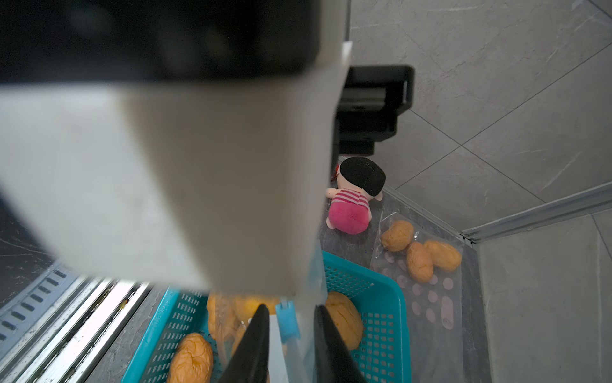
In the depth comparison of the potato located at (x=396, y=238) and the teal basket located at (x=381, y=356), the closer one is the teal basket.
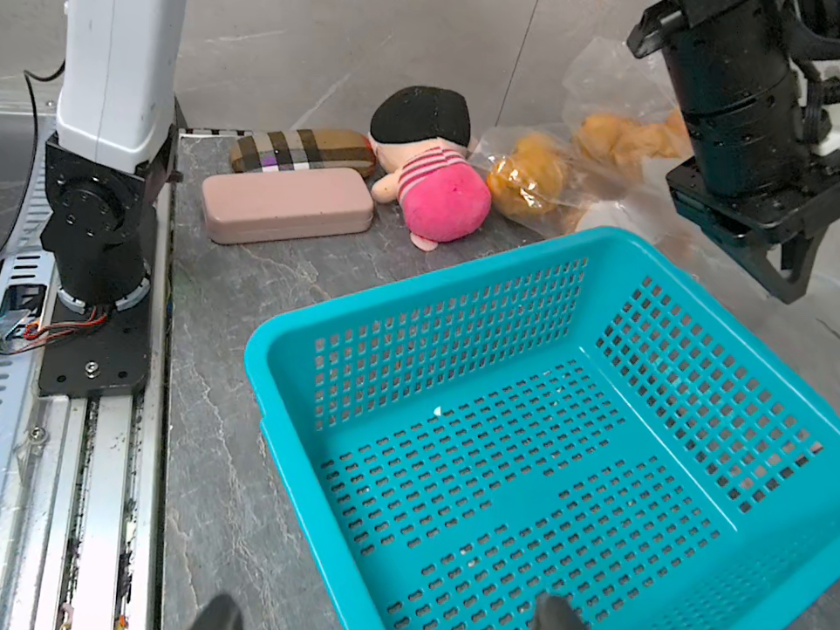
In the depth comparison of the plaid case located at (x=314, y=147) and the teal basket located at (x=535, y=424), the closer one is the teal basket.
